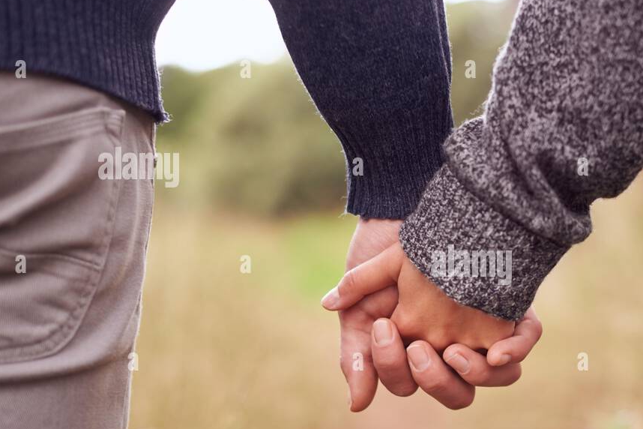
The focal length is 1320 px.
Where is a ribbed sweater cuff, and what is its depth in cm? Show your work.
Pixel: (477, 249)
Endpoints: (418, 208), (535, 292)
Size in pixels = sqrt((535 - 418)**2 + (292 - 208)**2) = 144 px
True size ~ 9.5 cm
Distance from the camera = focal length * true size / size in pixels = 1320 * 9.5 / 144 = 87.1 cm
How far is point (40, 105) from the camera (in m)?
0.752
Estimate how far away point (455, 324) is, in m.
0.934
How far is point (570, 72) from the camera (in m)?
0.807
